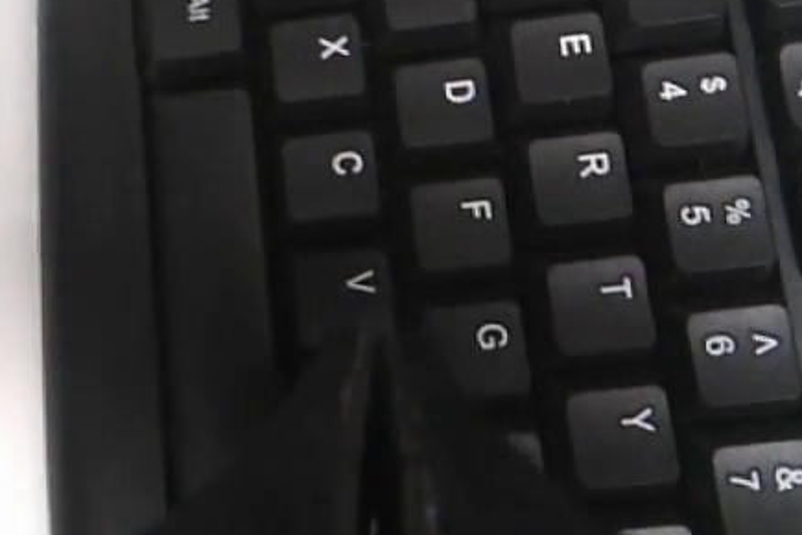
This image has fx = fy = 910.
- sideways move needed to align with the keyboard at (568, 47) (millimetres)?
= right 31
- Determine, in the wrist camera frame, whether the TCP must shift up or down to point straight at the keyboard at (568, 47).
= up
- How far in front of the tool tip does the keyboard at (568, 47) sit along the approach axis, ignoring sideways offset (millimetres)? Just the number.
= 43
